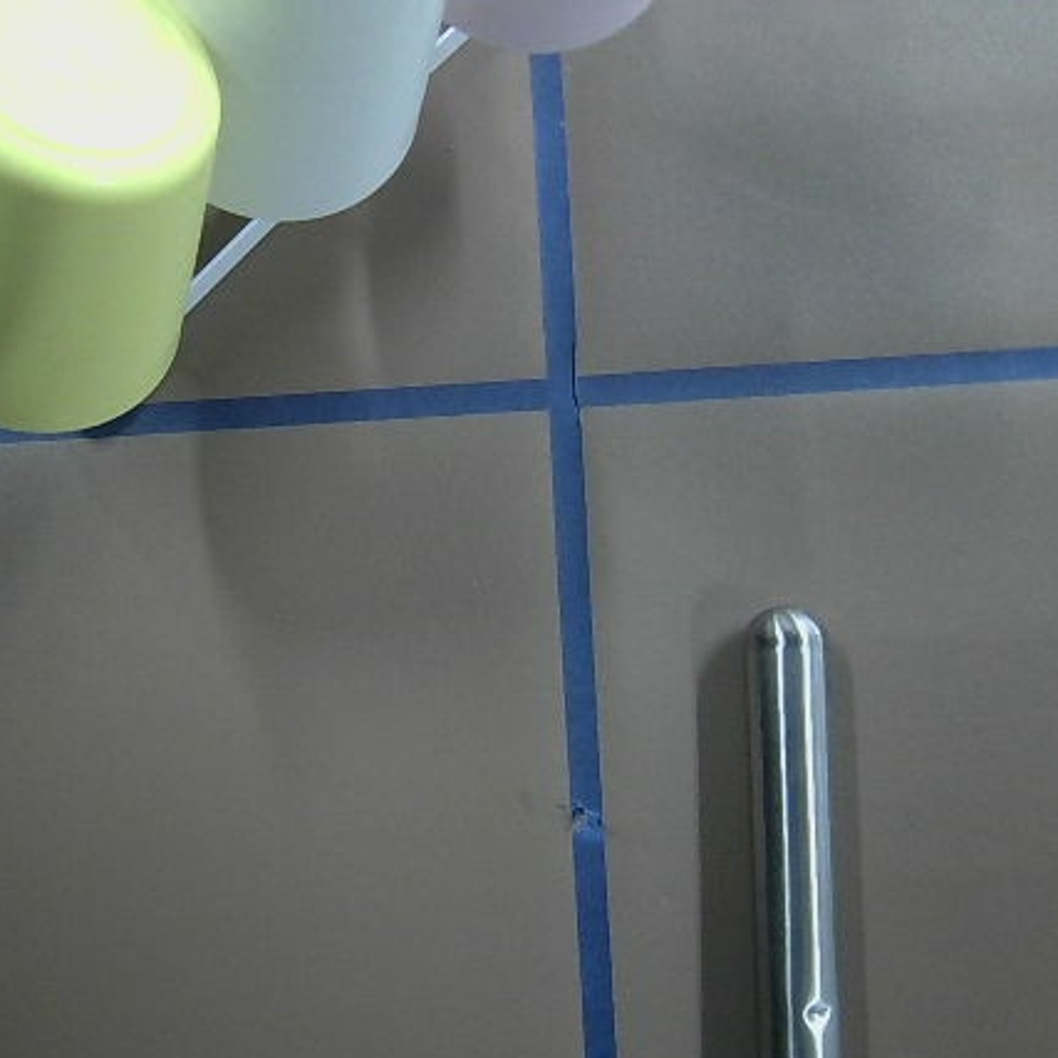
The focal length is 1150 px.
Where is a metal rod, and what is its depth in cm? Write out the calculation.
Pixel: (784, 642)
Edge pixels: (763, 901), (833, 898)
Apparent size = √((833 - 763)² + (901 - 898)²) = 70 px
True size ≈ 2.0 cm
Distance = focal length × true size / apparent size = 1150 × 2.0 / 70 = 32.9 cm
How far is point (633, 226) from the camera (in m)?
0.358
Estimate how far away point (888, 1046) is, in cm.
35.7
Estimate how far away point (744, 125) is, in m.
0.356
